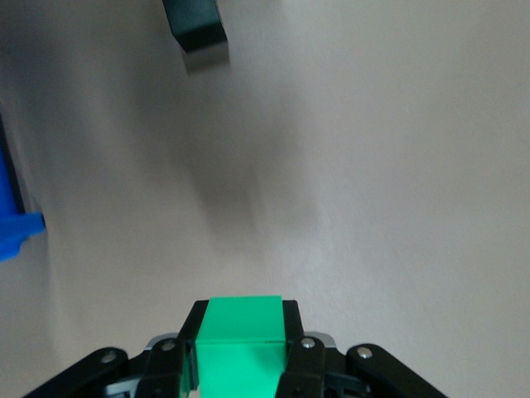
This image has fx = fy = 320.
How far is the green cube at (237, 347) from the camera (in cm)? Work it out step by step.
Actual size: about 3.3 cm
Edges: (196, 349), (285, 346)
Size in the image = sqrt((285 - 196)^2 + (349 - 346)^2) = 89 px
Depth = focal length * actual size / size in the image = 320 * 3.3 / 89 = 11.9 cm
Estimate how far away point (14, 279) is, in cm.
27.3
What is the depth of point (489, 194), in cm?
25.4
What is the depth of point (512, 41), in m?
0.24
